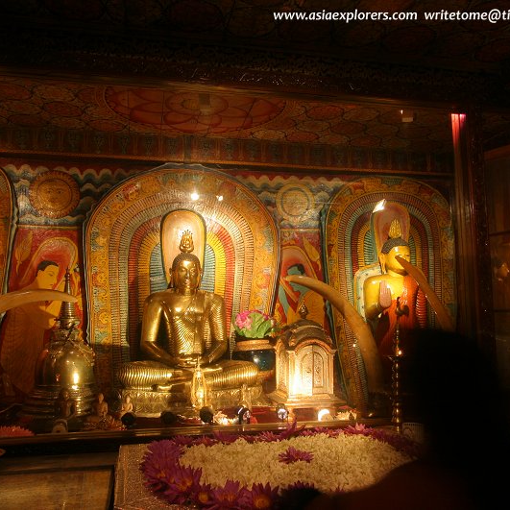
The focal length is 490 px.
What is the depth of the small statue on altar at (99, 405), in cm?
392.8
